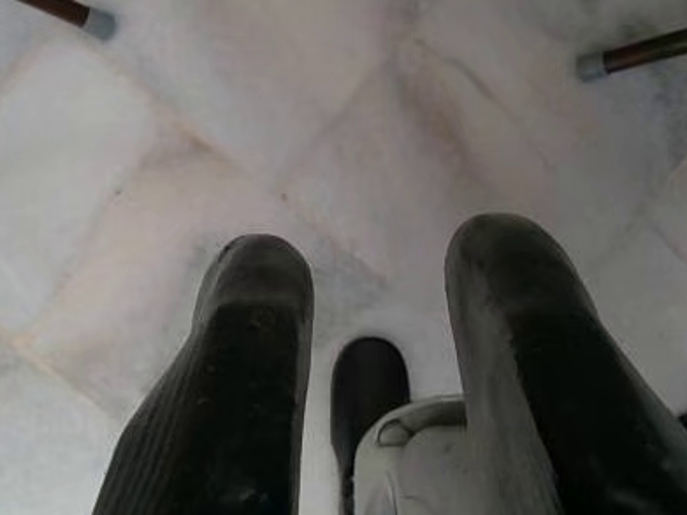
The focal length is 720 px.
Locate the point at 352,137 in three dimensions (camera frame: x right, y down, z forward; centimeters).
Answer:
(0.8, -11.3, 67.1)

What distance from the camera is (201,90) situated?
2.190 feet

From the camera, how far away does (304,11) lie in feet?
2.22

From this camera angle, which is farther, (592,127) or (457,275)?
(592,127)

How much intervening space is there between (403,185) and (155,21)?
28.4cm

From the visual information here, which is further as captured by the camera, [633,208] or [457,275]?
[633,208]

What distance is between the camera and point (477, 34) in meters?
0.68

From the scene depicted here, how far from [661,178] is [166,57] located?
488mm

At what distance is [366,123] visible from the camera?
2.207ft

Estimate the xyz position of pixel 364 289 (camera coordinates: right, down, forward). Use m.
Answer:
(0.019, 0.029, 0.663)

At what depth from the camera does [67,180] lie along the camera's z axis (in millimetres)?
658

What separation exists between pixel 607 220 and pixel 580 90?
0.421 ft

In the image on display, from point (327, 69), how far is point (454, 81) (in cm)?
12.2

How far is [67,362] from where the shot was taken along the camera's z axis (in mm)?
649

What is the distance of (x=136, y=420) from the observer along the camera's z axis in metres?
0.07

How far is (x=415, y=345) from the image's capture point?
662 mm

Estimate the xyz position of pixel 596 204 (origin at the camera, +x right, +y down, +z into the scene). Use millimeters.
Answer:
(241, -50, 679)

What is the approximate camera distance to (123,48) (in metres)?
0.67

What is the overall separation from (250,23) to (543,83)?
0.29m

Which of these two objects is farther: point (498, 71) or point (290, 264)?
point (498, 71)

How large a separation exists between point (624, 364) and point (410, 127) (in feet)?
2.02
